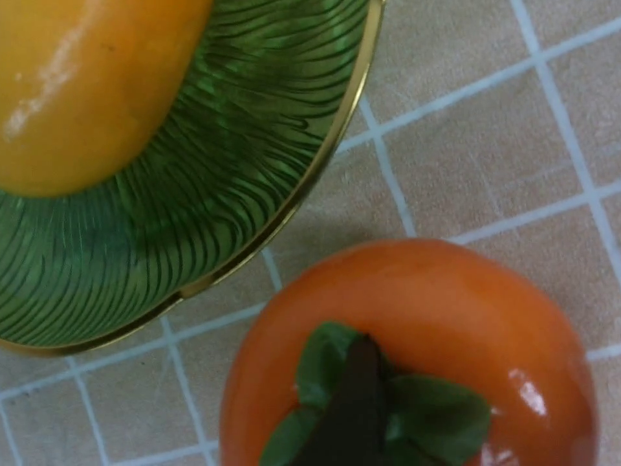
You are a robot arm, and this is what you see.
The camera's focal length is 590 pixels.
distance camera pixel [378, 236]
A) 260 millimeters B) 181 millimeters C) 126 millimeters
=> B
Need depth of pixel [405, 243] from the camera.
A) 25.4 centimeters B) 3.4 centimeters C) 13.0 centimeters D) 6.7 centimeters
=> C
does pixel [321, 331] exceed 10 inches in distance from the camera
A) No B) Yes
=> A
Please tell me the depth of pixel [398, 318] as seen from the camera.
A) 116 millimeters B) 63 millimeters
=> A
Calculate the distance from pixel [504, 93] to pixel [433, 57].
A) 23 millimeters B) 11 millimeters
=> A
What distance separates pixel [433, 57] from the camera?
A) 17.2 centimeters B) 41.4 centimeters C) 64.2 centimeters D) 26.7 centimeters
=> A
